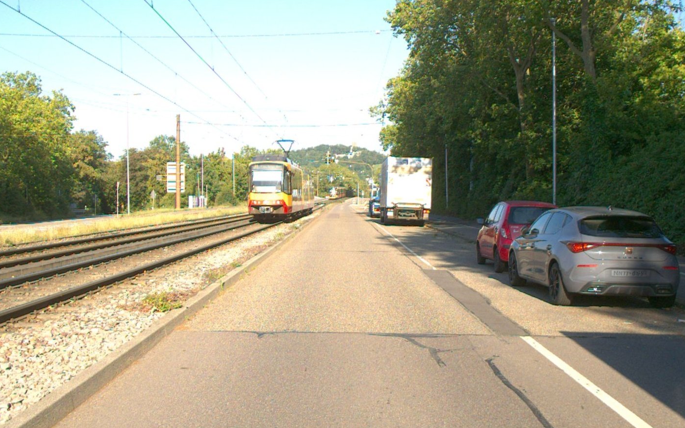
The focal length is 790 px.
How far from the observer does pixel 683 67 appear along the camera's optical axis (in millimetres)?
29016

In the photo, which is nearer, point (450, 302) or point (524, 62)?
point (450, 302)

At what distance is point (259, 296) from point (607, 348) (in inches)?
216

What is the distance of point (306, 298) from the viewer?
39.4ft

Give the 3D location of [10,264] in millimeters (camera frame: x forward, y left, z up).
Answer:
(16194, 6886, -994)

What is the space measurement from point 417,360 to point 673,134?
62.9 ft

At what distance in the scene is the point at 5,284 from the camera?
1226 cm

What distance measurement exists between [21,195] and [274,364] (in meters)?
69.2

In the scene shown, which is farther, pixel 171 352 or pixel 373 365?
pixel 171 352

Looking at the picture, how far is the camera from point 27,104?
6961 cm

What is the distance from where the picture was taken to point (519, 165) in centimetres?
4075

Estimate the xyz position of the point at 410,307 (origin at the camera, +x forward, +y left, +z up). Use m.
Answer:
(11.16, -0.95, -1.25)

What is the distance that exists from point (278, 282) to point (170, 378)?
751cm

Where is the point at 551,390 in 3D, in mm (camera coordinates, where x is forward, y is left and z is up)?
(6405, -1676, -1347)

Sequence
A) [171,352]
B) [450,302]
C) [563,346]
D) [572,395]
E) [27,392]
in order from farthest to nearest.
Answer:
[450,302] > [563,346] > [171,352] > [572,395] > [27,392]

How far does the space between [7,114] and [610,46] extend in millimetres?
44912

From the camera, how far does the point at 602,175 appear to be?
1062 inches

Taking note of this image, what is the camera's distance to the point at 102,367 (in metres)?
6.28

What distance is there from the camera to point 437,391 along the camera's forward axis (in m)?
6.40

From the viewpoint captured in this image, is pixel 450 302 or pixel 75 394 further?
pixel 450 302

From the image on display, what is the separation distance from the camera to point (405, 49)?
2144 inches

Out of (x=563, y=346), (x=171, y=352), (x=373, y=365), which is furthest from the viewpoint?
(x=563, y=346)

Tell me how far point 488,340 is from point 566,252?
3619mm
